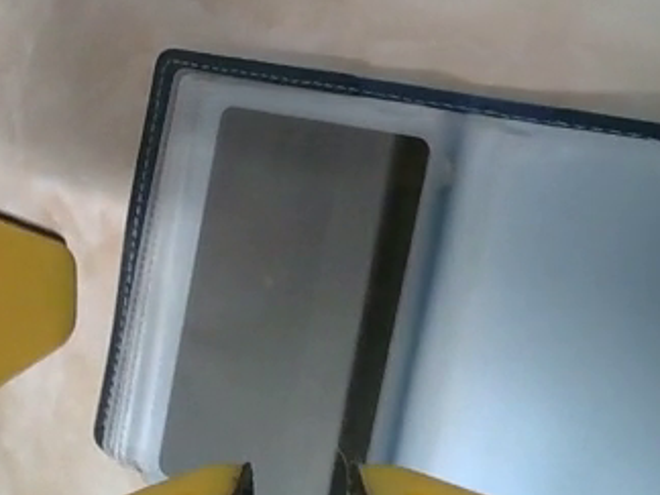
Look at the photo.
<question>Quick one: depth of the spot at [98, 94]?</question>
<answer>21.7cm.</answer>
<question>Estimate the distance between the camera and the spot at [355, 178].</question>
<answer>16.1cm.</answer>
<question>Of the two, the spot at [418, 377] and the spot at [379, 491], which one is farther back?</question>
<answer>The spot at [418, 377].</answer>
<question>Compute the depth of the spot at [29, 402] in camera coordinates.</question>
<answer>23.1cm.</answer>
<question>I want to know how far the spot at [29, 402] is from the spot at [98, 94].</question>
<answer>9.1cm.</answer>
